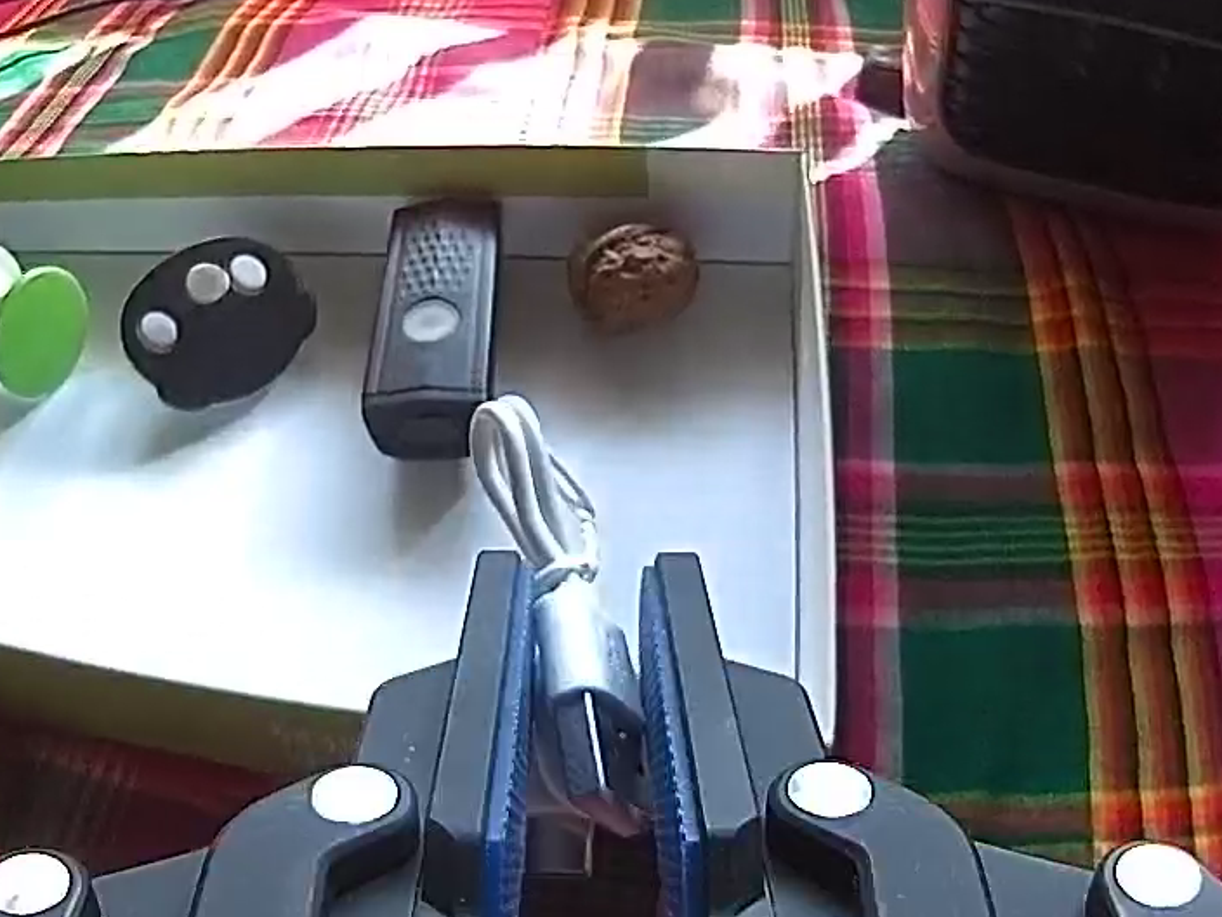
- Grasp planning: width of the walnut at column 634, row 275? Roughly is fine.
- 0.03 m.
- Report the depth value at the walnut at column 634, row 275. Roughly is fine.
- 0.24 m.
